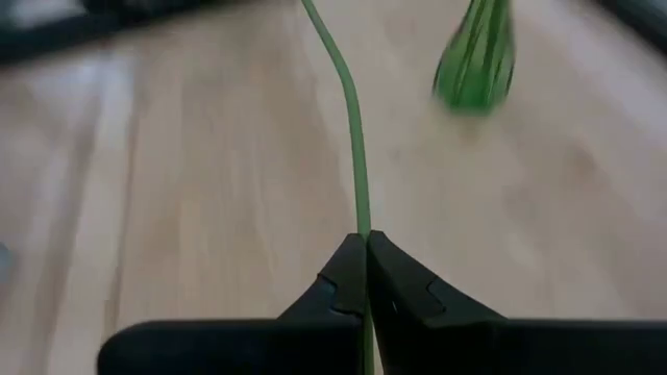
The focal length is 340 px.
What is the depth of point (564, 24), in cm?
33.3
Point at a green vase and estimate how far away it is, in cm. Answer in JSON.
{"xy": [475, 68], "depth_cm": 26.6}
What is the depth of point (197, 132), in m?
0.32
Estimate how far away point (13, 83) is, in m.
0.41
